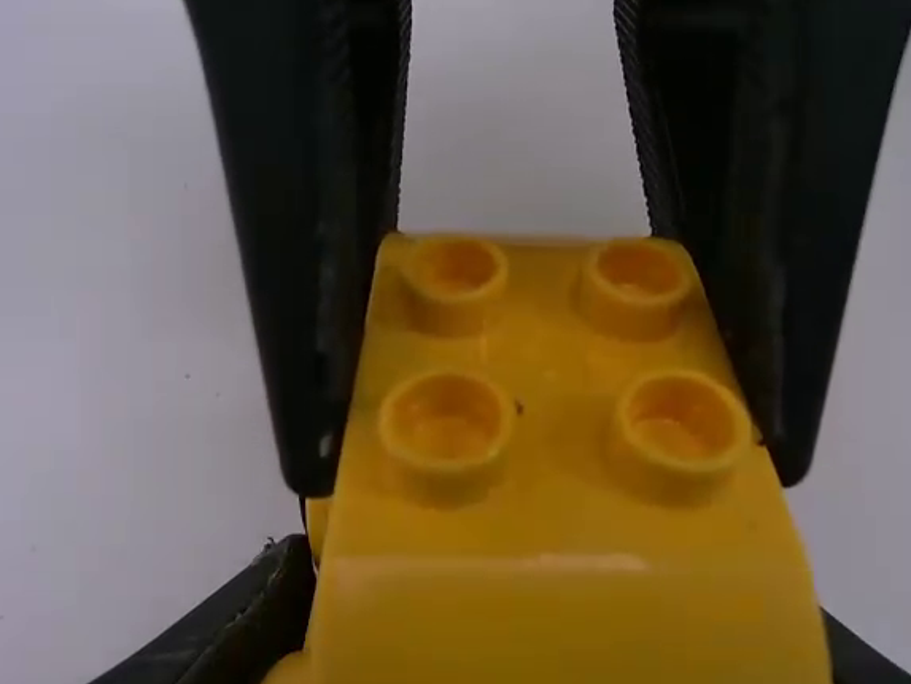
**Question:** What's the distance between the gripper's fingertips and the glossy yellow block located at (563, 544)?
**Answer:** Approximately 5.4 cm.

